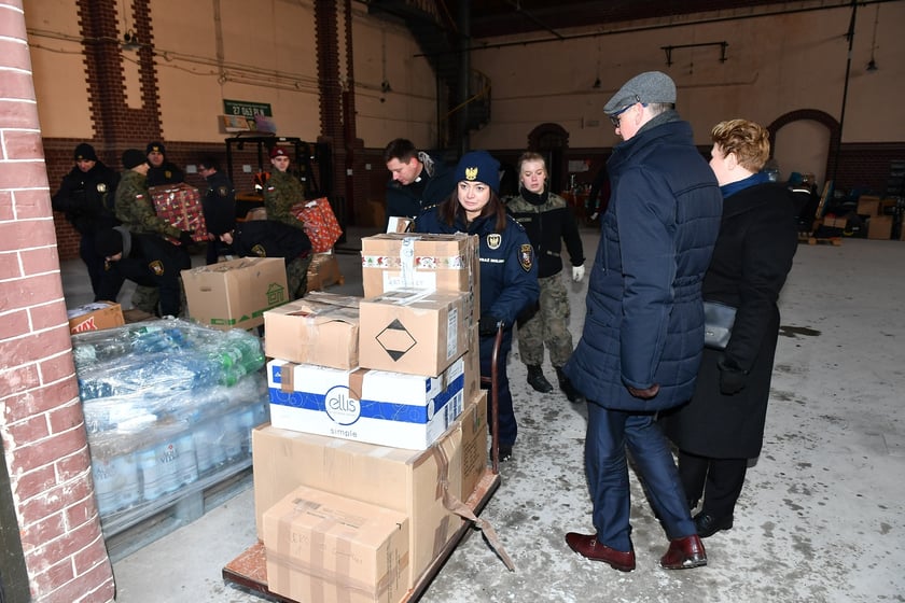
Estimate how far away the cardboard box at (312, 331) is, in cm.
198.8
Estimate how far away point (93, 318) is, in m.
3.285
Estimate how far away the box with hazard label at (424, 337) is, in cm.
189.0
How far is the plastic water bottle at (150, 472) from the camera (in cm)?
238.5
